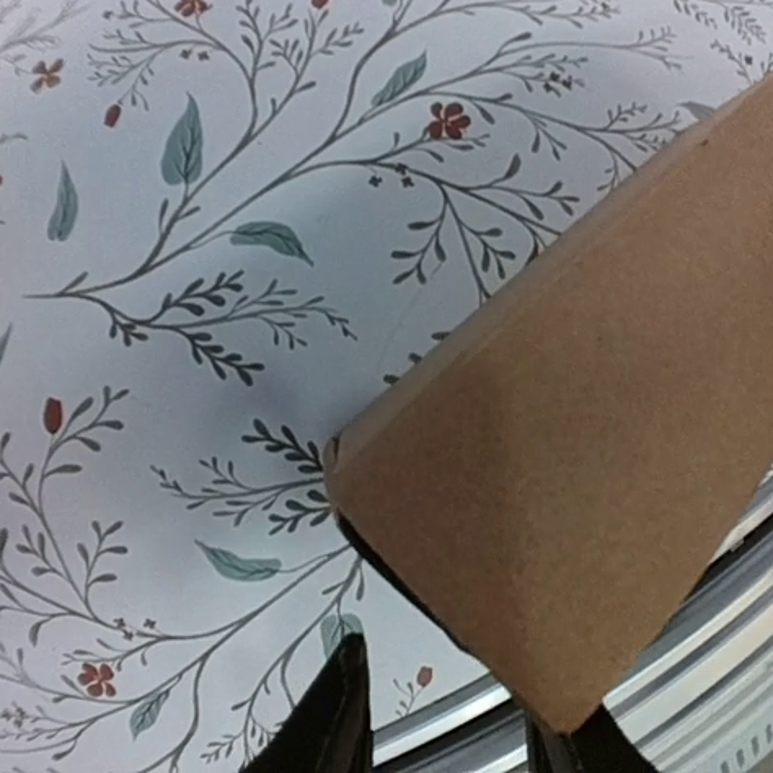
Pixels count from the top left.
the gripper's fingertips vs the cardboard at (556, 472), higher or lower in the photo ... lower
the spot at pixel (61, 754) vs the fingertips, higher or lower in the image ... lower
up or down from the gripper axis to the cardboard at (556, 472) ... up
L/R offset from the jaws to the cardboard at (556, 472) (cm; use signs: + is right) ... 1.8
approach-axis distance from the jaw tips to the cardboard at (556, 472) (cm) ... 1.4
